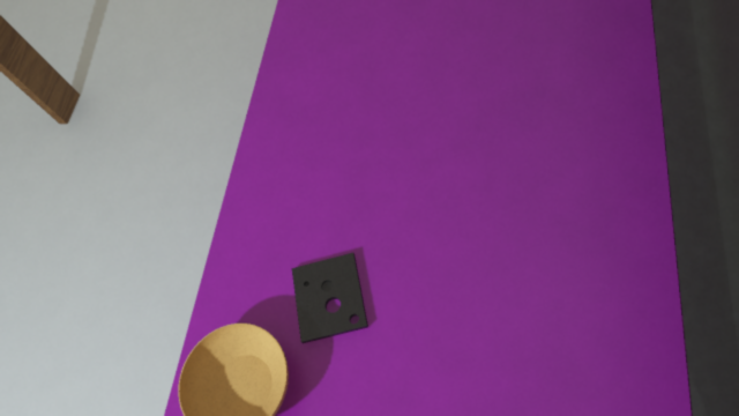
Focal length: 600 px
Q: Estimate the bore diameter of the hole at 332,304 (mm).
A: 22
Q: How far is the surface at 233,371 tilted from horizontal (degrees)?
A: 0
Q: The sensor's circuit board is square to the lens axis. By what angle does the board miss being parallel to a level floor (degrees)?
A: 30
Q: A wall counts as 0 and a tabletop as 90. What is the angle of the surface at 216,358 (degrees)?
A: 57
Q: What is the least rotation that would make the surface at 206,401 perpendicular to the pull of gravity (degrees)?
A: 31
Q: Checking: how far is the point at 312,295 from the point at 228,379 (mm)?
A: 155
